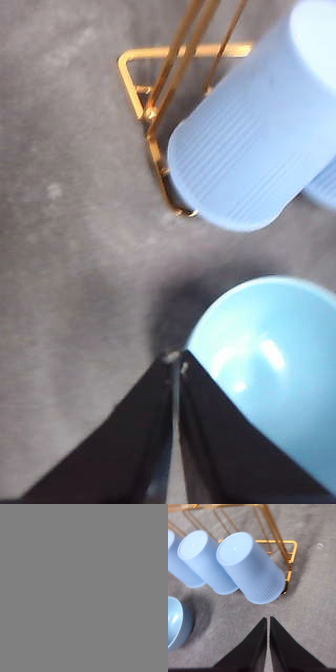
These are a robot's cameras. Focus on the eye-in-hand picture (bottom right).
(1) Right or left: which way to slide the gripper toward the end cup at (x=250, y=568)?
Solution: Going by the photo, left.
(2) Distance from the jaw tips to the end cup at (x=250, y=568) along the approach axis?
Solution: 111 mm or so.
